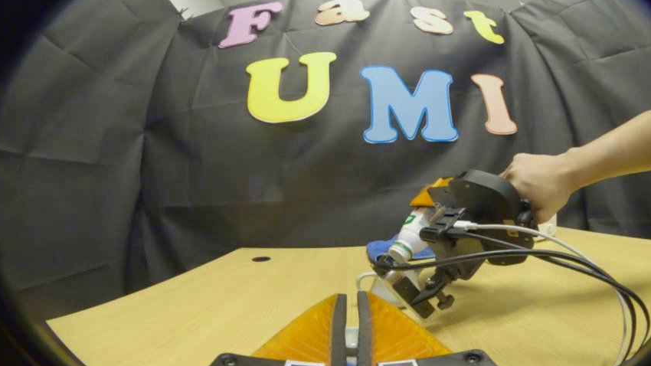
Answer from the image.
Operator: Do you see a wooden table anywhere?
Robot: Yes
